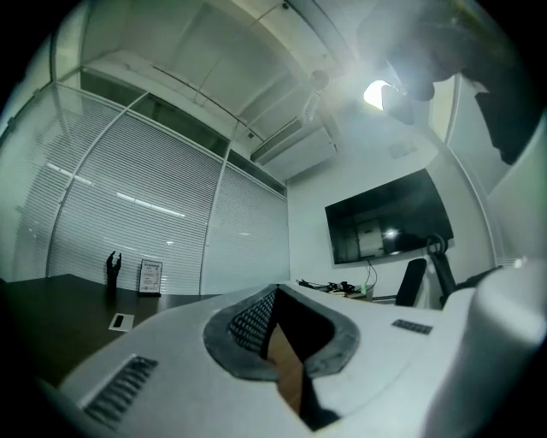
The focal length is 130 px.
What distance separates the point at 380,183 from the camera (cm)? ~137 cm
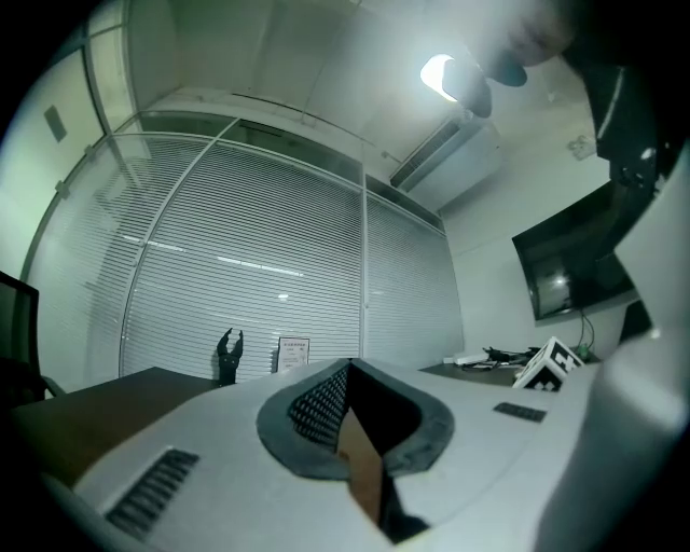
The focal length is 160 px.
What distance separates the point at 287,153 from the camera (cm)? ~109 cm
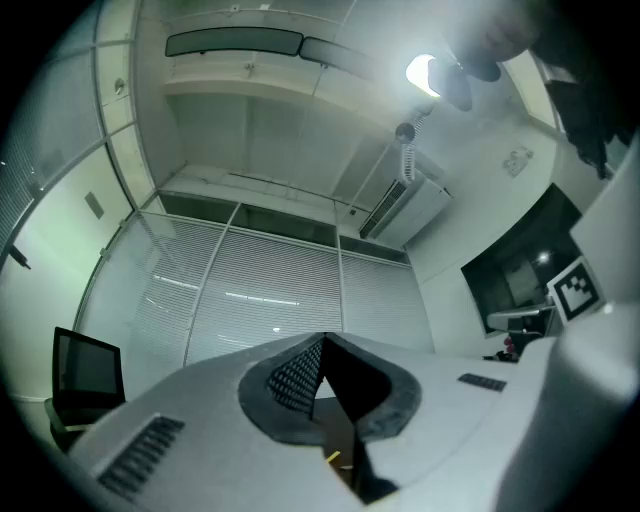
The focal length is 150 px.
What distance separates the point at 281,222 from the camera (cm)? ~175 cm
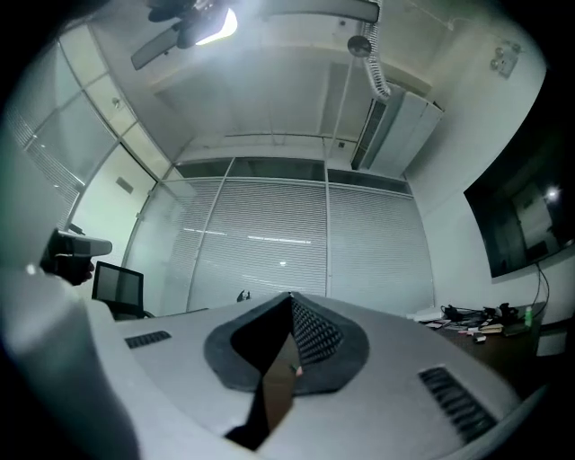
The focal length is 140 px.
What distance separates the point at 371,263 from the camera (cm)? ~115 cm
